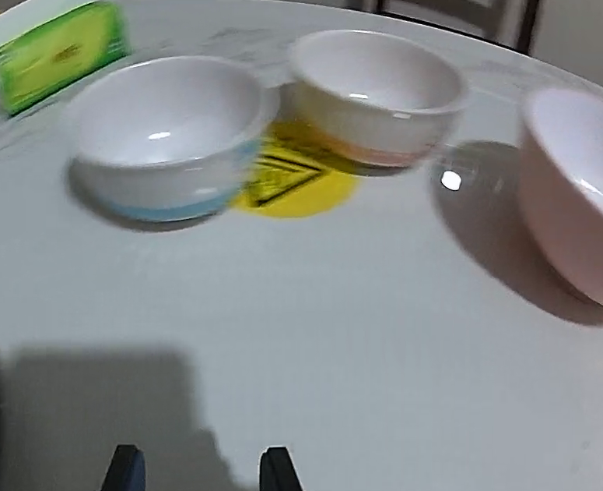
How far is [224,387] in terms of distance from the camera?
203 mm

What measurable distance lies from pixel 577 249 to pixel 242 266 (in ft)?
0.574

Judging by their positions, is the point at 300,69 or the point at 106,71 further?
the point at 106,71

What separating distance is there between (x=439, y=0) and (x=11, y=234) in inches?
41.85

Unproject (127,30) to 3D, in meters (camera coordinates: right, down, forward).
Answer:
(-0.177, -0.246, 0.469)

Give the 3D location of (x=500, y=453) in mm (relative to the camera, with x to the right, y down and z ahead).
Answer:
(96, 89, 192)

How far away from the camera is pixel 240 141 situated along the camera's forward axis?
0.728 ft

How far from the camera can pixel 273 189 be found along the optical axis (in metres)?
0.293

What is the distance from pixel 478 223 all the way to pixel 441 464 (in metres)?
0.157

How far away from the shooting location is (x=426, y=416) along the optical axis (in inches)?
7.96

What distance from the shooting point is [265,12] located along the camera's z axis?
1.654ft

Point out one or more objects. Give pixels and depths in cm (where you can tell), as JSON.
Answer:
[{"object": "cream bowl", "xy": [376, 103]}, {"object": "white bowl", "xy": [170, 150]}, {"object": "round yellow sticker", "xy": [293, 181], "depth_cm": 29.9}]

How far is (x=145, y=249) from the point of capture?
0.254 metres

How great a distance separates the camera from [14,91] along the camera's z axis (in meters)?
0.334

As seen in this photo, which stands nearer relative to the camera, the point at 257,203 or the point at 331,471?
the point at 331,471

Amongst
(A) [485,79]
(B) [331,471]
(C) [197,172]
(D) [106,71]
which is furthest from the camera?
(A) [485,79]

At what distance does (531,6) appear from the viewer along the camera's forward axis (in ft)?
2.708

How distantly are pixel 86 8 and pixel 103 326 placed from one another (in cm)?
30.8
